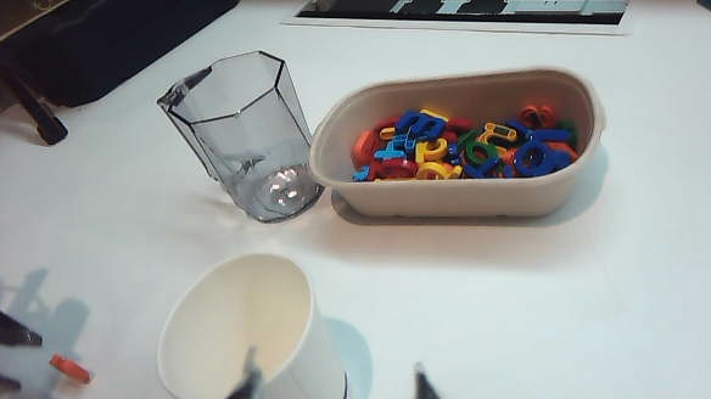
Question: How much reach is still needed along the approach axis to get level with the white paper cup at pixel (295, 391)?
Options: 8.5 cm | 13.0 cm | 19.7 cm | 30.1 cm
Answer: 8.5 cm

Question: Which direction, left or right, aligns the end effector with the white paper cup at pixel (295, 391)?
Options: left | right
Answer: left

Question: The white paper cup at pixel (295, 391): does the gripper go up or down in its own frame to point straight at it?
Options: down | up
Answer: down

